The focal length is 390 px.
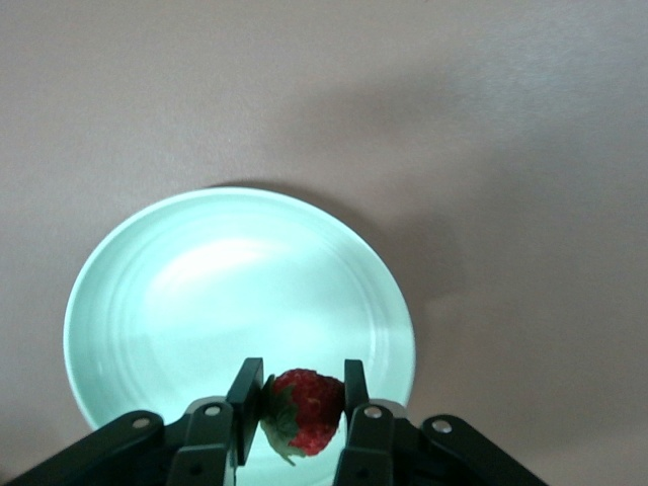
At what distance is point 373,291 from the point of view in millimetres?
226

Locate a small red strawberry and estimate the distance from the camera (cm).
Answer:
[302, 410], 13.5 cm

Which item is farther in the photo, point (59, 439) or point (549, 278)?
point (59, 439)

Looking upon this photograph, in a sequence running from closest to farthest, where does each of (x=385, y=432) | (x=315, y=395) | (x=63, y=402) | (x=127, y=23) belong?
(x=385, y=432)
(x=315, y=395)
(x=127, y=23)
(x=63, y=402)

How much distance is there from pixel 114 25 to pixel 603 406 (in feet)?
1.252

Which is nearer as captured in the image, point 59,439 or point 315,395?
point 315,395

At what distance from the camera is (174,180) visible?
0.225 meters

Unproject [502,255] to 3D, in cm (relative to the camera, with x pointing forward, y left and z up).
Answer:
(24.0, -10.8, -0.5)

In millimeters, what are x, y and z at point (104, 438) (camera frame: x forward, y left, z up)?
(101, 58, -50)

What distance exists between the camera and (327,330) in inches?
9.48

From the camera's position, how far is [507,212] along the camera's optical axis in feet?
0.766

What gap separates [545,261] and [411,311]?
8.8cm

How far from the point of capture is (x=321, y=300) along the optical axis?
236mm

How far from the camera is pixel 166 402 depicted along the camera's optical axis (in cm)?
24.9

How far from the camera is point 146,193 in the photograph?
0.743 feet

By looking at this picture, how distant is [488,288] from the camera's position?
24.5 cm

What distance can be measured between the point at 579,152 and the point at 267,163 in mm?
181

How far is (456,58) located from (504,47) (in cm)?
2.7

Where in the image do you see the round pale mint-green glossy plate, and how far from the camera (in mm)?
[133, 313], 234 mm
